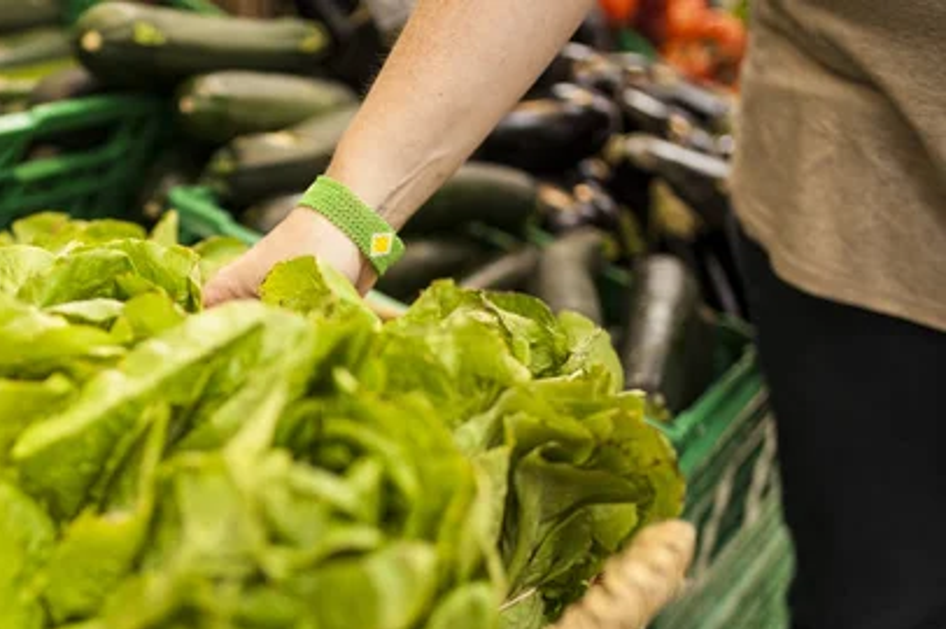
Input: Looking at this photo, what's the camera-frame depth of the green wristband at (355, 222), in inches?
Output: 47 inches
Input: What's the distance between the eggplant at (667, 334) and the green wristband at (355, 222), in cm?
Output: 50 centimeters
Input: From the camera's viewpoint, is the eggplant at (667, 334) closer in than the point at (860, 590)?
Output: no
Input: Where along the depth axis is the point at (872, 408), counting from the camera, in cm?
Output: 136 centimeters
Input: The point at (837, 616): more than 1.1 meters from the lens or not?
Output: yes
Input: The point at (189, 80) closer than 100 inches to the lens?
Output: yes
